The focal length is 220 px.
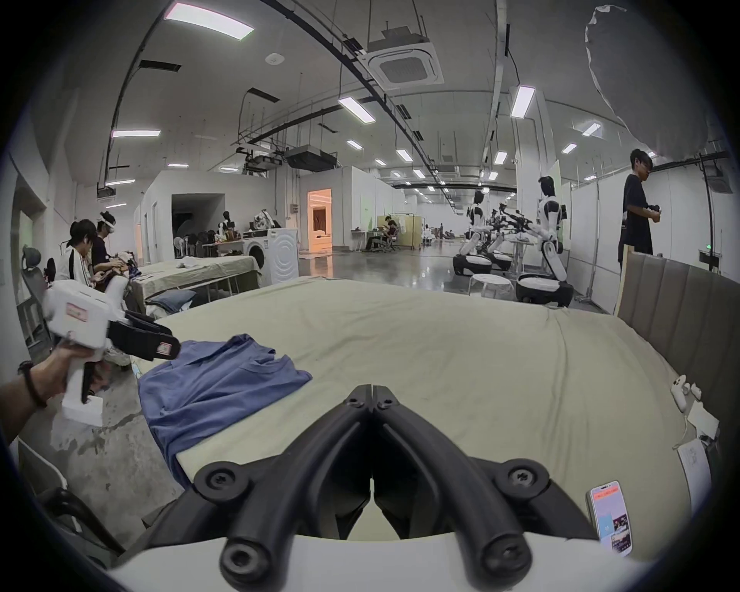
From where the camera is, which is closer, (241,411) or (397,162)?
(241,411)

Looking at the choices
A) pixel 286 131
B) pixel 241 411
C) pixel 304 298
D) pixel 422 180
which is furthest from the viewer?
pixel 422 180

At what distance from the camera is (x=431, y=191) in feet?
24.63

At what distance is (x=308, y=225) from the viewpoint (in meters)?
8.01

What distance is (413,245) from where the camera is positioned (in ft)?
25.66

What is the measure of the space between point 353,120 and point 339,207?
11.712 ft

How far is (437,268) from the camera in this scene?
4.74m

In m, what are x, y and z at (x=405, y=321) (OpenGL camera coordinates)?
(0.120, -0.084, -0.728)

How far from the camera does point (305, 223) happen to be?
805.6 cm

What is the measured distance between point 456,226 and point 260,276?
23.507ft

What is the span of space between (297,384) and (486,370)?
1.351 feet

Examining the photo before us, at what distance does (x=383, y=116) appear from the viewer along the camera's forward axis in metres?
6.01

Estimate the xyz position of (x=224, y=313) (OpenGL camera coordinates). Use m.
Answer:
(-0.595, -0.070, -0.769)

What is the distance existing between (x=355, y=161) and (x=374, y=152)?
93.4cm

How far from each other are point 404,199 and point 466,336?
28.281 feet

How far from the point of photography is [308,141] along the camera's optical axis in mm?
6900

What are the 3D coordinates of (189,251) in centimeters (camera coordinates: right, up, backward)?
(-537.1, 132.4, -501.0)

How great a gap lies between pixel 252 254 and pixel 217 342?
263.5cm

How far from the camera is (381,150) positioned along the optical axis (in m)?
7.93

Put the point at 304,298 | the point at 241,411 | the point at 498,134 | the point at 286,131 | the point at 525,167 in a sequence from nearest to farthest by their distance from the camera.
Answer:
the point at 241,411 < the point at 304,298 < the point at 525,167 < the point at 498,134 < the point at 286,131

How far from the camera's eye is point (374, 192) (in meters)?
8.14
